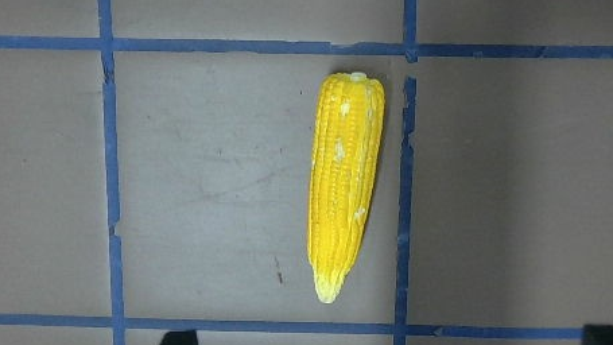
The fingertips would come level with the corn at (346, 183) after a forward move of 29.3 centimetres.
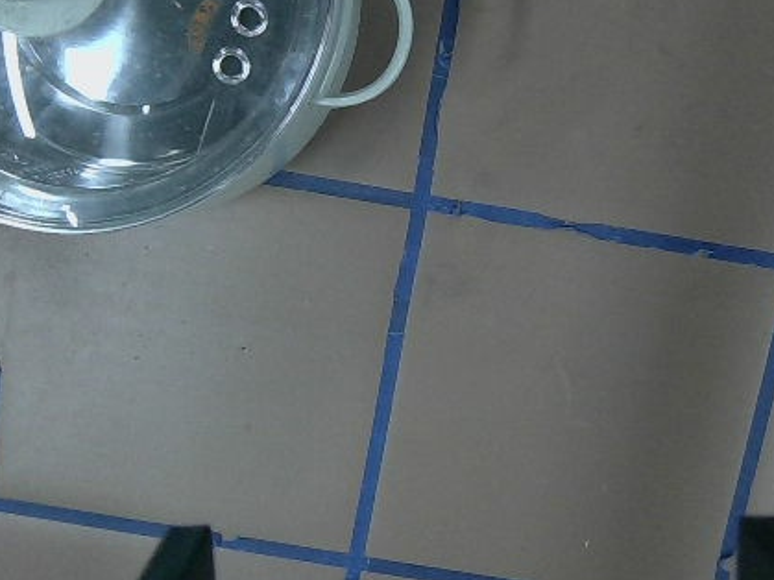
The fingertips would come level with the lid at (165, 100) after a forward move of 28.0 centimetres.
